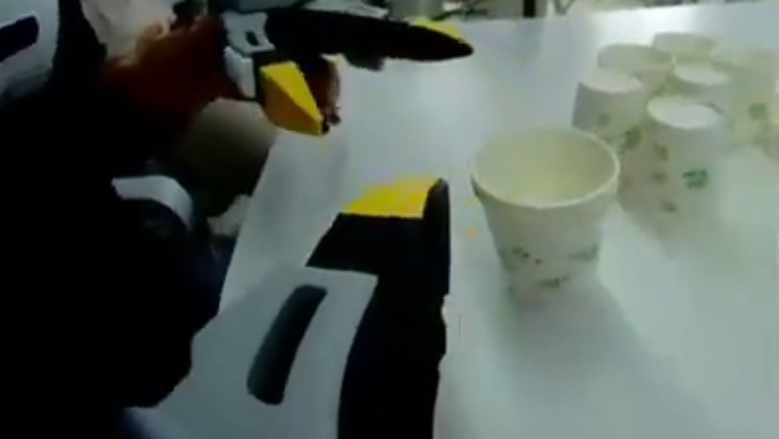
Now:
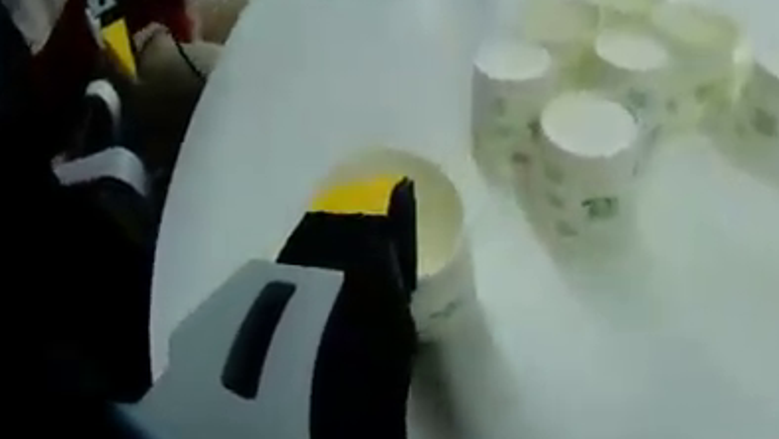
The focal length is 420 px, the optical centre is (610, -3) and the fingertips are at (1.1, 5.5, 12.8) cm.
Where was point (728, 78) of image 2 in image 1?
[772, 106]
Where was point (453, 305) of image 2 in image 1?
[574, 264]
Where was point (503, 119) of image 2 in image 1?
[605, 128]
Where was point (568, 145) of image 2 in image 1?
[673, 122]
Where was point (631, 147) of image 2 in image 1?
[716, 129]
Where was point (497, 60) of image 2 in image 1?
[594, 83]
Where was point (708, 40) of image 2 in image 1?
[758, 66]
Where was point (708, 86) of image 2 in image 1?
[759, 105]
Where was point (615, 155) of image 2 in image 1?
[708, 128]
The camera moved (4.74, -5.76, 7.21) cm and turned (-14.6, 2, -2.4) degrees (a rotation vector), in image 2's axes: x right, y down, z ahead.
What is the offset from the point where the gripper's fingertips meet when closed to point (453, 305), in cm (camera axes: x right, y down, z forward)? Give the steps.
Same point in image 1: (574, 264)
Lens distortion: too large to triangulate
Estimated depth ≈ 13.7 cm
Right of the camera ≈ -6.9 cm
Down from the camera ≈ 13.5 cm
From the fingertips = (right, down, depth) − fingertips = (-6.9, 13.5, 13.7) − (1.1, 5.5, 12.8) = (-8.0, 8.0, 0.9) cm
Is that point where the fingertips would close? no
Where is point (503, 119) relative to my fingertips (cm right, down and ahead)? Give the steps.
Same point in image 1: (605, 128)
Lens distortion: small
With the camera's turn undone = (605, 128) rotated by (14.6, -2, 2.4) degrees = (588, 16)
Disparity in y = 16 − 119 = -103 px
Pixels from centre = 16 − (-3) = 19 px
Depth = (focal length × move down − pixels from centre × move ahead) ÷ disparity = (420 × (-5.76) − 19 × 7.21) ÷ (-103) = (-2419.2 − 136.99) ÷ (-103) = -2556.19 ÷ (-103) = 24.8 cm
Right of the camera ≈ -6.8 cm
Down from the camera ≈ 7.7 cm
From the fingertips = (right, down, depth) − fingertips = (-6.8, 7.7, 24.8) − (1.1, 5.5, 12.8) = (-7.9, 2.2, 12.0) cm
Is that point where the fingertips would close? no
